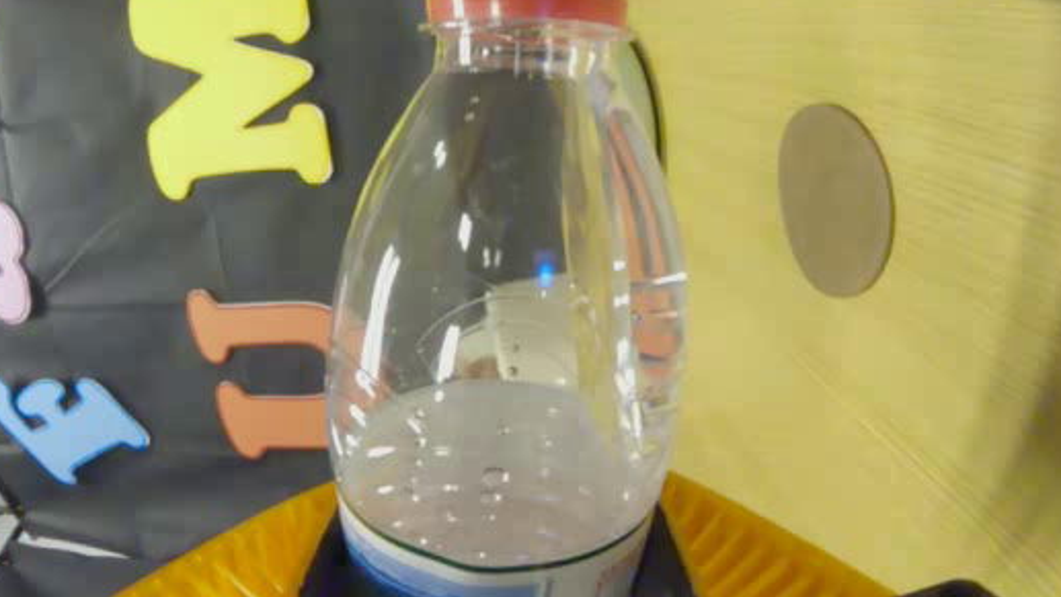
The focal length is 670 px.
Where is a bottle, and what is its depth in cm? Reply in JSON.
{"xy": [505, 345], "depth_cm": 9.7}
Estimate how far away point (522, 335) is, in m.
0.10
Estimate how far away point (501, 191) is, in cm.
9.8
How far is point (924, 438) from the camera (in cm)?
21.5
